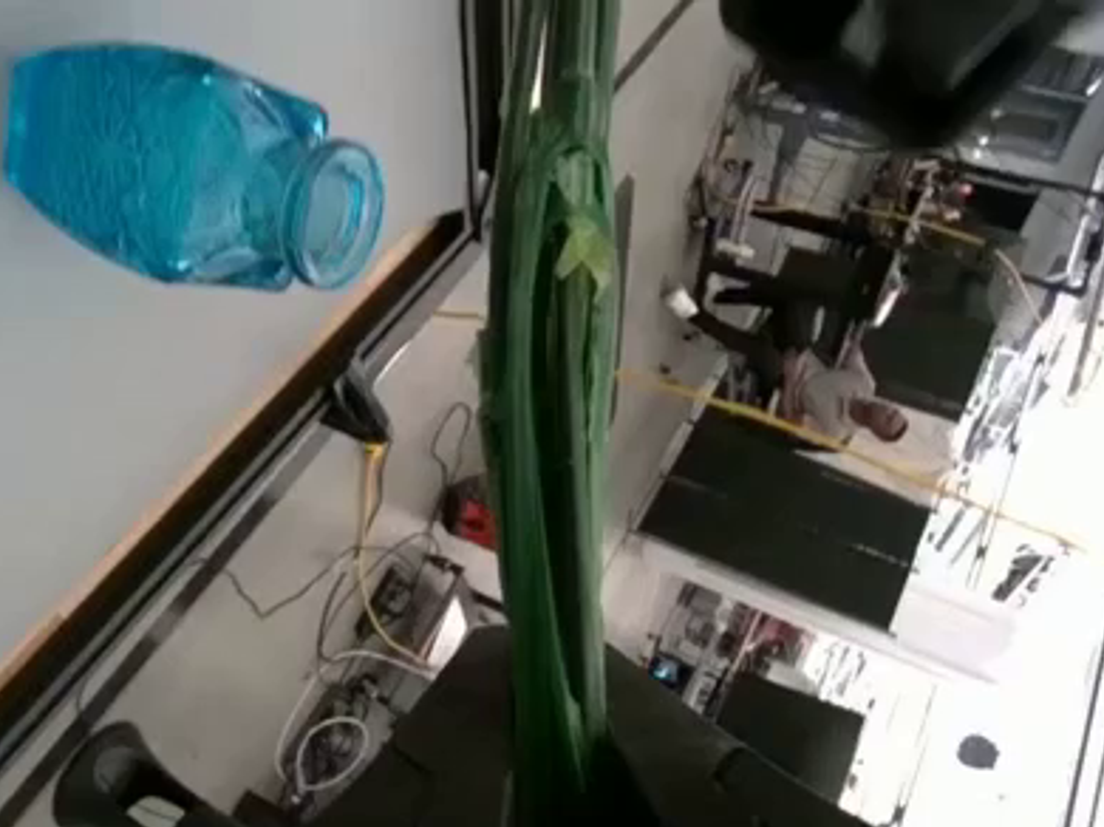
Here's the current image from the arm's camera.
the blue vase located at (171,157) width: 0.07 meters
